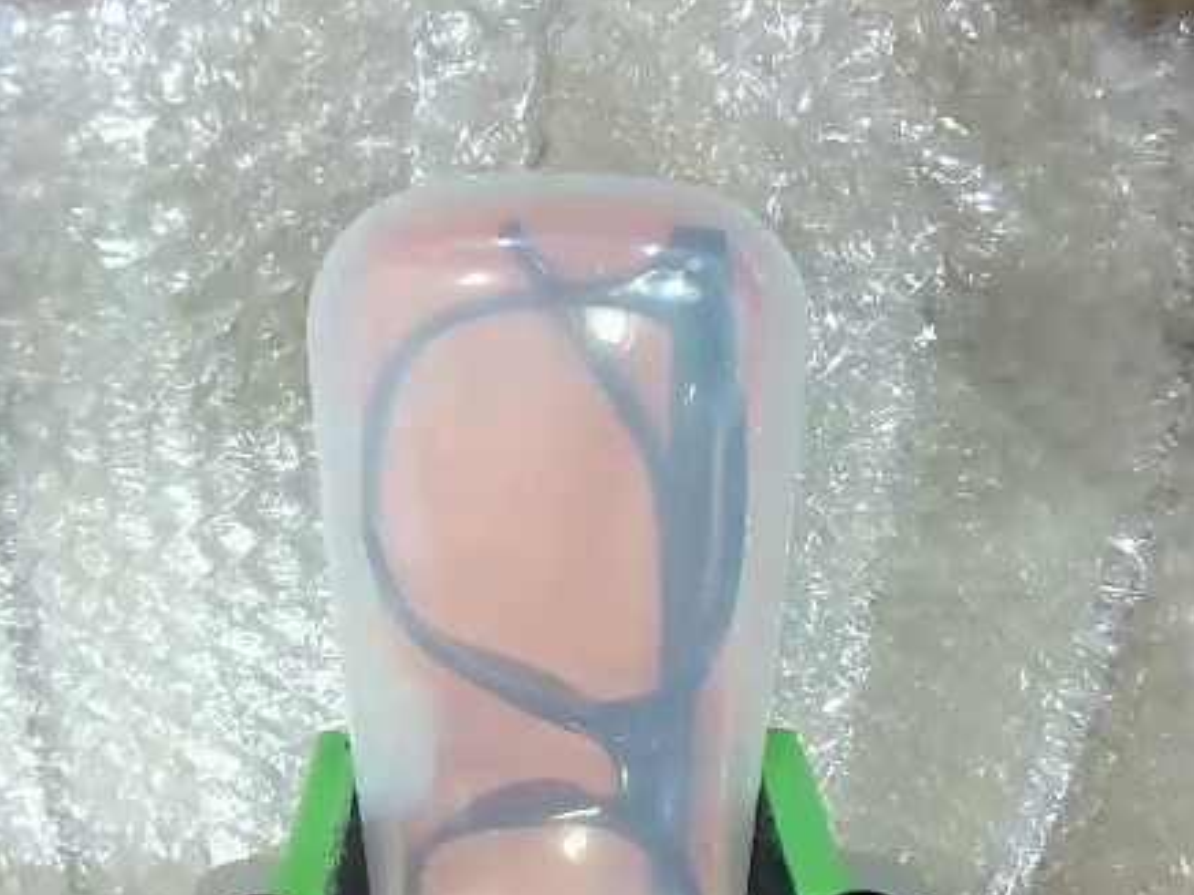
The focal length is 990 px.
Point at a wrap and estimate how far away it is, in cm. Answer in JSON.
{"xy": [86, 406], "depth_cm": 14.7}
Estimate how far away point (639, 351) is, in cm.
11.8
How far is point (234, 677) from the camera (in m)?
0.167
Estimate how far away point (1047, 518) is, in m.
0.164
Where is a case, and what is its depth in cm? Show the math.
Position in the image: (554, 652)
Endpoints: (343, 655), (773, 655)
Size in the image = 773 - 343 = 430 px
Physical size: about 5.7 cm
Distance from the camera = focal length * physical size / size in the image = 990 * 5.7 / 430 = 13.1 cm
